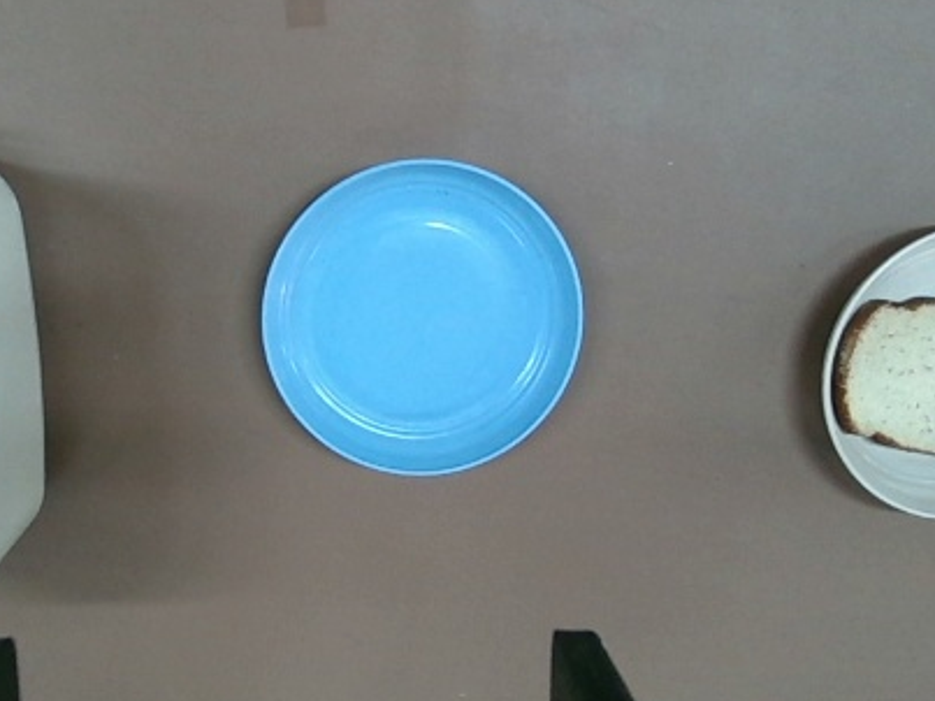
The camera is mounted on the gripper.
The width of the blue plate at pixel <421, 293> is 20.0cm.
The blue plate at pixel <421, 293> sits 56.9cm from the camera.
